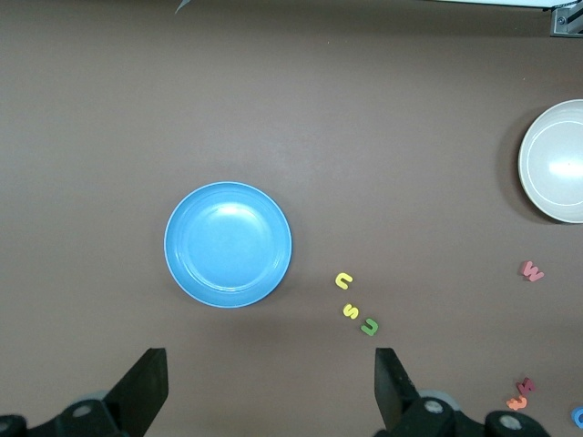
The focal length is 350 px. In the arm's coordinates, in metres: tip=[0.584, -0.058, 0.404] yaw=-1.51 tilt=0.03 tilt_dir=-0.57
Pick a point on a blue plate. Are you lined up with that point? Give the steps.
Blue plate: at (228, 244)
Going straight down, the gripper lands at: (284, 245)
Error right in the picture ~ -0.091 m
Error up in the picture ~ 0.003 m
Picture right, in the arm's axes = (cos(yaw), sin(yaw)) = (cos(-1.51), sin(-1.51)) = (0.061, -0.998)
Picture up, in the arm's axes = (-sin(yaw), cos(yaw)) = (0.998, 0.061)
Move = error right * picture right + error up * picture up = -0.091 * (0.061, -0.998) + 0.003 * (0.998, 0.061) = (-0.003, 0.091) m
Goal = tip + move = (0.584, -0.058) + (-0.003, 0.091) = (0.581, 0.033) m
Length of the move = sqrt((-0.003)**2 + 0.091**2) = 0.091 m
Lined up (within 0.02 m)? 0.091 >= 0.02, so no
